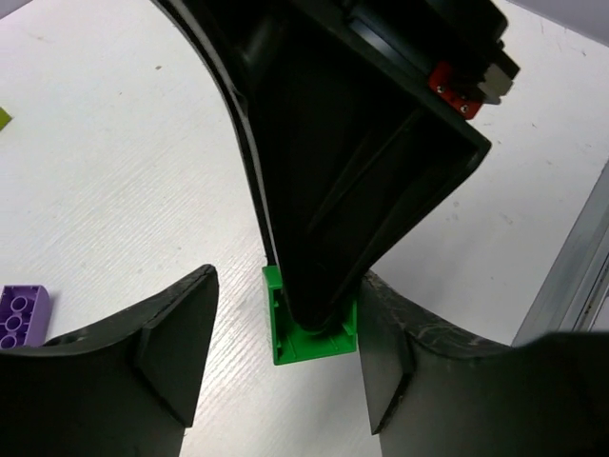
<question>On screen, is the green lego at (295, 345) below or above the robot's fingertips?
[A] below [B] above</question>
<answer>A</answer>
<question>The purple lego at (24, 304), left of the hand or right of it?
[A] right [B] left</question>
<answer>B</answer>
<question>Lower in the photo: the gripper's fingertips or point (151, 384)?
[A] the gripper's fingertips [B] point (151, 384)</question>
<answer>B</answer>
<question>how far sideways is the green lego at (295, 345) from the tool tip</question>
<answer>0.2 inches right.</answer>
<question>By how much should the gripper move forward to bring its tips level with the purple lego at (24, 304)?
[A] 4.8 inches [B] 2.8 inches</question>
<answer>B</answer>
